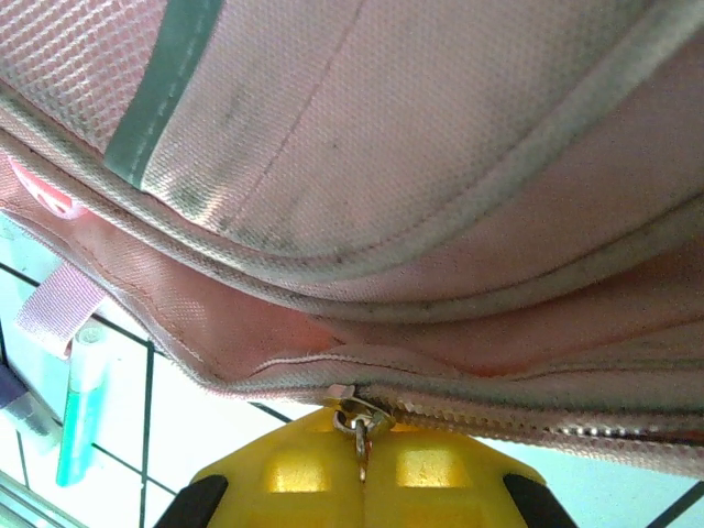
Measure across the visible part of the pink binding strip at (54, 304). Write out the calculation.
Real size ≈ 2.3 cm
Opposite edges: (34, 291), (83, 324)
Apparent size = sqrt((83 - 34)^2 + (324 - 291)^2) = 59 px
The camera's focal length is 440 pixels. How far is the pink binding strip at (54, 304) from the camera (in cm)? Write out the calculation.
Depth = focal length * real size / apparent size = 440 * 2.3 / 59 = 17.2 cm
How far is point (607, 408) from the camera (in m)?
0.069
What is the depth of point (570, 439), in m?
0.071
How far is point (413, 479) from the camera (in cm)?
6.8
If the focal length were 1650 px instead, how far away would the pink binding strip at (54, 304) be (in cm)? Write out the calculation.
Depth = focal length * real size / apparent size = 1650 * 2.3 / 59 = 64.3 cm
